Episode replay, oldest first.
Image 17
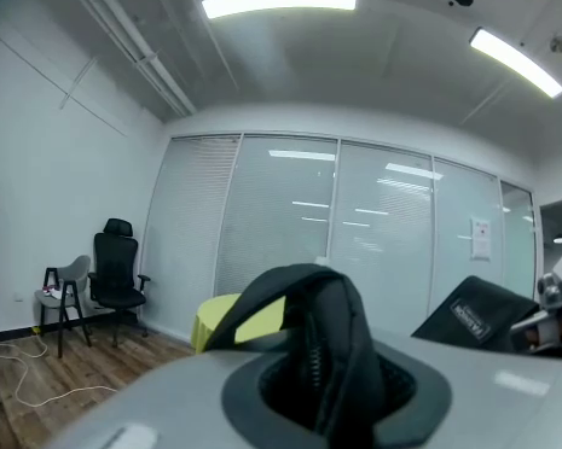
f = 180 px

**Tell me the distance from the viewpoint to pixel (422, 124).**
1.7 m

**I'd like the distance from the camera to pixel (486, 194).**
1.4 m

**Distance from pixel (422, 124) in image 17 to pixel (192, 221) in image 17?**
3.0 m

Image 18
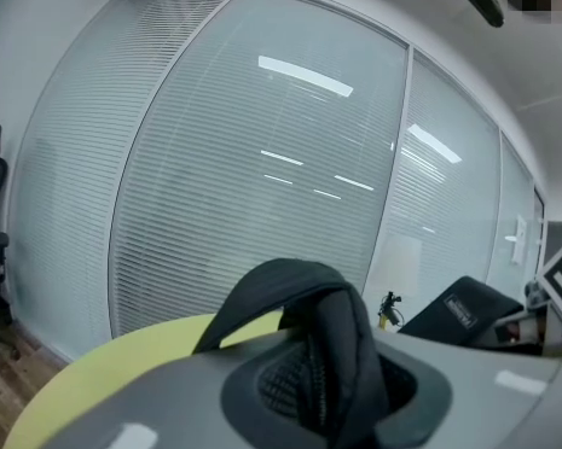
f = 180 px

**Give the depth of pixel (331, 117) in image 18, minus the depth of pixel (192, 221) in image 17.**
-1.3 m

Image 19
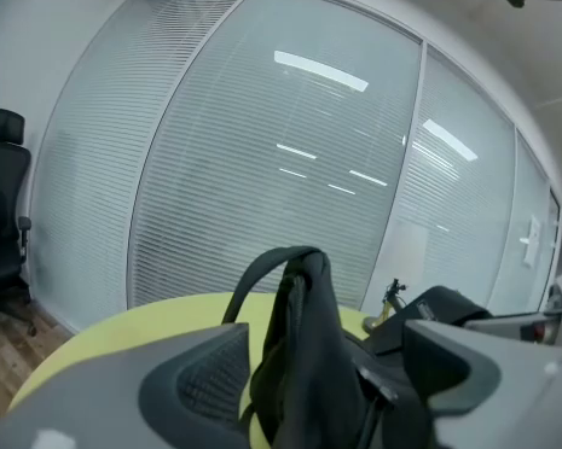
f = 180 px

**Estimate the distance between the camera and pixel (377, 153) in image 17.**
1.7 m

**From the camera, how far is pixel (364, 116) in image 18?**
0.7 m

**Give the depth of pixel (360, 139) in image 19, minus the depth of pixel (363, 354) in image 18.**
0.6 m

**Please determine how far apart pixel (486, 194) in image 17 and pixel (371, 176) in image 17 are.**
1.6 m

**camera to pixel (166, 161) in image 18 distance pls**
0.7 m

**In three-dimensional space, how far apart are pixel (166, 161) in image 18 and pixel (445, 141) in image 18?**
1.4 m

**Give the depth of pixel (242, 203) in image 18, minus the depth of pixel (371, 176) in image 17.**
-1.0 m

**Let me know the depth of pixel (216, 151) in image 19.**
0.7 m

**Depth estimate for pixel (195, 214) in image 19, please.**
0.7 m

